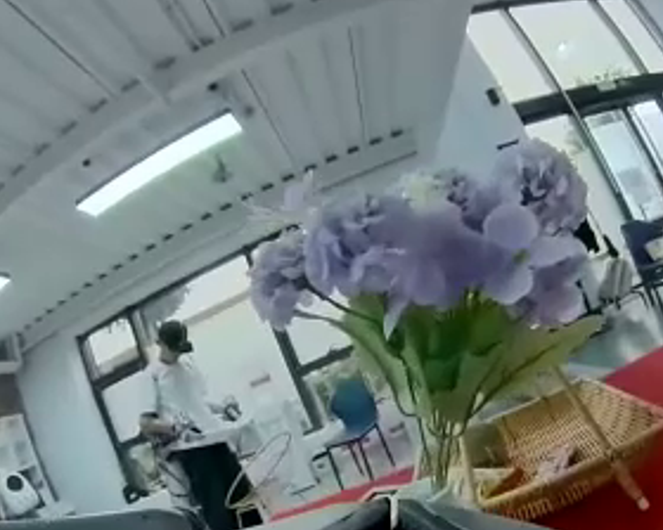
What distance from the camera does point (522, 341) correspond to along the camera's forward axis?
140mm

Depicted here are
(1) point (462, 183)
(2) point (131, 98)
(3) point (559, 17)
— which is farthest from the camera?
(3) point (559, 17)

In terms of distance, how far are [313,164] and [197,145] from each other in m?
1.652

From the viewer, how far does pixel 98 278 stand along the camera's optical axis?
398.3cm

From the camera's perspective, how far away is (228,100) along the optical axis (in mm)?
2458

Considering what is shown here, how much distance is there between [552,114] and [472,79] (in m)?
1.062

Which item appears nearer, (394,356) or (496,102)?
(394,356)

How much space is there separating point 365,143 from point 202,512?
345.8cm

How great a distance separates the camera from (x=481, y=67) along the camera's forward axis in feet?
12.315

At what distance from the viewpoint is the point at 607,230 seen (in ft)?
10.752

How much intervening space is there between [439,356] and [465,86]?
436.1 centimetres

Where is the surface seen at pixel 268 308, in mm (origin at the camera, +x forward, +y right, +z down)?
(149, -26, 18)

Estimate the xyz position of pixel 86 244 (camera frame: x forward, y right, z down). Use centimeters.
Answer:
(329.2, -237.3, -25.9)

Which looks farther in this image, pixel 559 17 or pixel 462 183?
pixel 559 17

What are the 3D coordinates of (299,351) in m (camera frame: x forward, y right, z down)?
(3.621, -0.341, 0.873)

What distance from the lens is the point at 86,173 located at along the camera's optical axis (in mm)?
2461

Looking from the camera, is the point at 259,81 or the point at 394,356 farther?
the point at 259,81

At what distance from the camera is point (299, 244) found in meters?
0.146

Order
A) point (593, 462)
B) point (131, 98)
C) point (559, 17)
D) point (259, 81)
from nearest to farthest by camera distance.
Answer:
point (593, 462) < point (131, 98) < point (259, 81) < point (559, 17)

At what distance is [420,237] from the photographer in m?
0.124

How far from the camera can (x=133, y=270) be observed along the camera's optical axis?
13.015 ft

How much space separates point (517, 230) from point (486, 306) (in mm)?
33

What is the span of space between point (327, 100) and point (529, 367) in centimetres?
301.1
